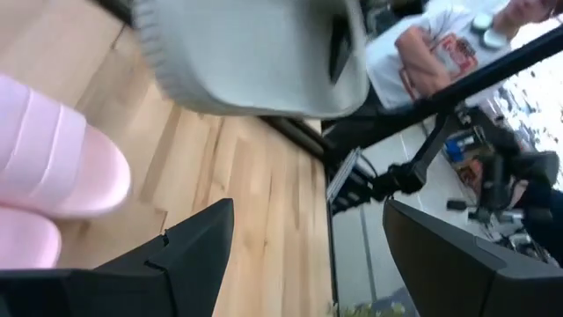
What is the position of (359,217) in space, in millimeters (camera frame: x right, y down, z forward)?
(667, 495, 2524)

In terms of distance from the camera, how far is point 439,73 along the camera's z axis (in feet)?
4.34

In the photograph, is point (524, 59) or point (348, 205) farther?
point (348, 205)

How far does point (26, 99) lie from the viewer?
235 mm

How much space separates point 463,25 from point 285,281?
145.0 cm

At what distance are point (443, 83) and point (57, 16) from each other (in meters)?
1.42

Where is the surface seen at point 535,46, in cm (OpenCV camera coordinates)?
(42.8, -19.6, 48.1)

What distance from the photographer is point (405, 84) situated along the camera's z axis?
1.41 metres

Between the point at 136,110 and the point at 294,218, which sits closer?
the point at 136,110

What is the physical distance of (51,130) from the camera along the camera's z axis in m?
0.24

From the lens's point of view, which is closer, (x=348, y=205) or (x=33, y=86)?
(x=33, y=86)

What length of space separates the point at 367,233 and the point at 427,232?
2590 mm

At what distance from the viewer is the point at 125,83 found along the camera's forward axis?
1.374 feet

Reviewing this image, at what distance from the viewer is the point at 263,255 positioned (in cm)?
48.0

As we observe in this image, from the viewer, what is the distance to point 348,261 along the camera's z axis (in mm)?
2122

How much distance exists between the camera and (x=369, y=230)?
8.430 ft

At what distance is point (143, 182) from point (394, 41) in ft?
4.85

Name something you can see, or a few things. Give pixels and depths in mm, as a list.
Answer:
- seated person [440, 53]: 1351 mm
